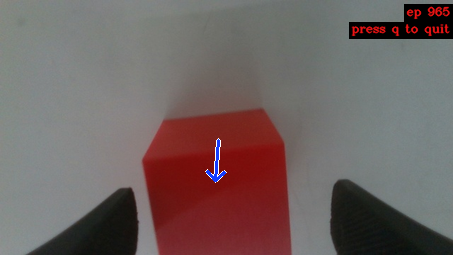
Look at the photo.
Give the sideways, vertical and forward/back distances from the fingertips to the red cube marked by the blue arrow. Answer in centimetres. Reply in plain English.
Head 0.8 centimeters to the left, 1.4 centimeters up and 0.2 centimeters back.
